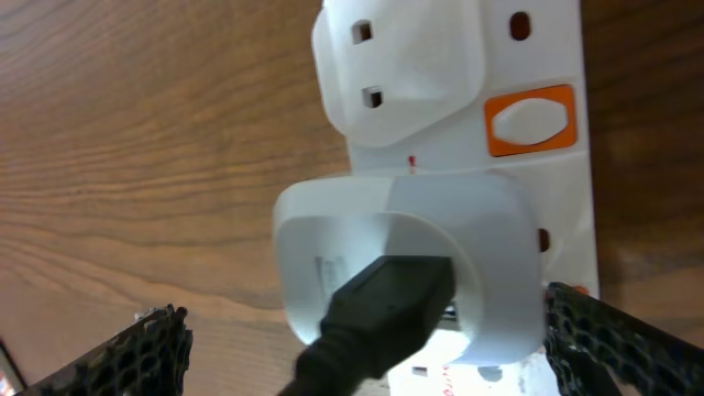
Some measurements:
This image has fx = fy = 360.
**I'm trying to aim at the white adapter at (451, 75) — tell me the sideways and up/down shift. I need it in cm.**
2.6 centimetres to the right, 6.1 centimetres up.

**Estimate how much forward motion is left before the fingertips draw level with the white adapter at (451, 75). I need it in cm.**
2.3 centimetres.

